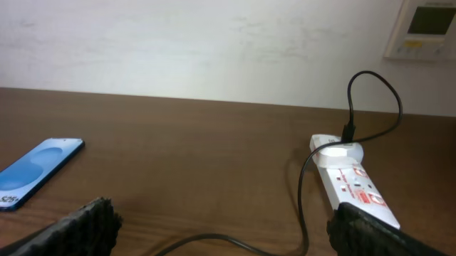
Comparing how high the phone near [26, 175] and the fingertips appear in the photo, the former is higher.
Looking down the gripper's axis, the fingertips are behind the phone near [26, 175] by 204 millimeters.
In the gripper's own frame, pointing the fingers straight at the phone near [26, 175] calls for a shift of 297 millimeters to the left and 134 millimeters down.
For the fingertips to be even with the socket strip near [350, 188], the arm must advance 182 millimeters.
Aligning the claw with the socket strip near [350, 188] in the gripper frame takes 170 millimeters to the right and 136 millimeters down.
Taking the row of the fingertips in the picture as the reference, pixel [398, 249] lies below it.
